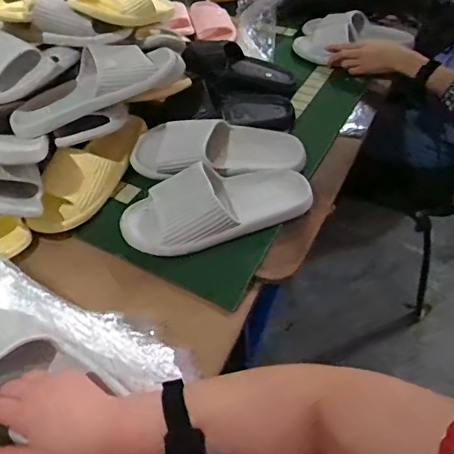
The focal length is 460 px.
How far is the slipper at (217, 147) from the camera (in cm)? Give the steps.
Opposite edges: (130, 156), (303, 146)
Physical span across the line of sight ≈ 29.6 cm
Span in pixels = sqrt((303 - 130)^2 + (156 - 146)^2) = 173 px
Depth = focal length * physical span / span in pixels = 460 * 29.6 / 173 = 78.7 cm
